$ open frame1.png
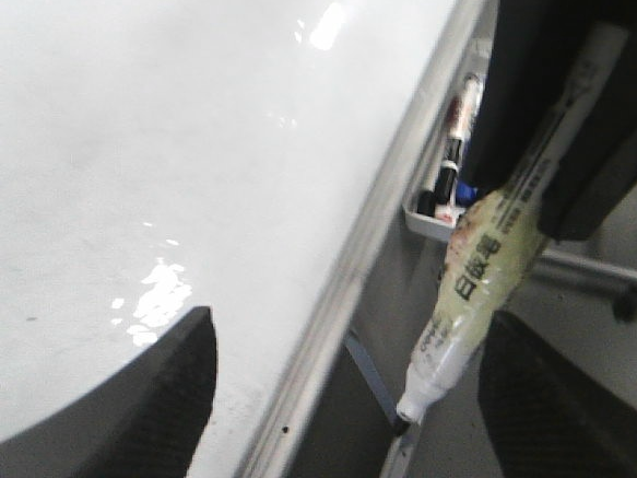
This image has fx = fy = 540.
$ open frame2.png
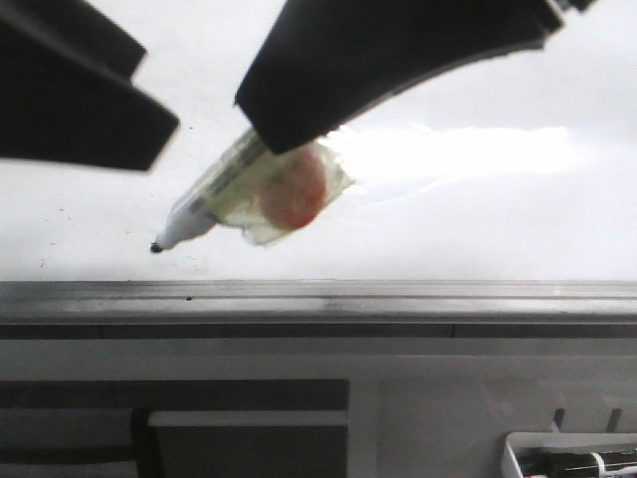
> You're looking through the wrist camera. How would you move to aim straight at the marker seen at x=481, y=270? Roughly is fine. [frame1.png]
right: 0.03 meters, then up: 0.01 meters
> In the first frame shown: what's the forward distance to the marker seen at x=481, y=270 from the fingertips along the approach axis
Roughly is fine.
0.02 meters
